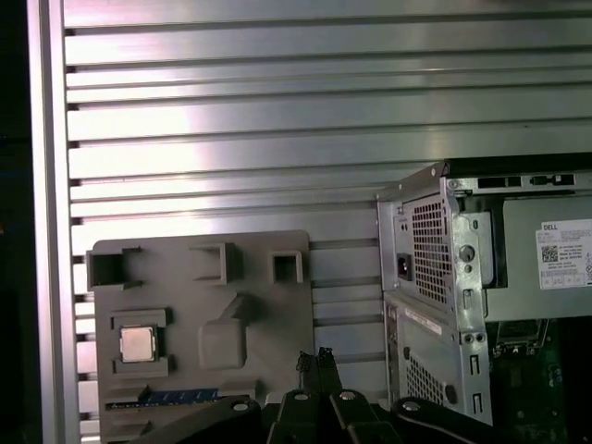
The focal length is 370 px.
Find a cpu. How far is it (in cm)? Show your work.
Location: (140, 345)
Edges: (119, 345), (155, 345)
Size in pixels = 155 − 119 = 36 px
Actual size ≈ 3.5 cm
Depth = focal length × actual size ÷ size in pixels = 370 × 3.5 ÷ 36 = 36.0 cm
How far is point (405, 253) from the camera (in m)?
0.336
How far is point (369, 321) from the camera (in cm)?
38.2
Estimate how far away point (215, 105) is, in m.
0.385
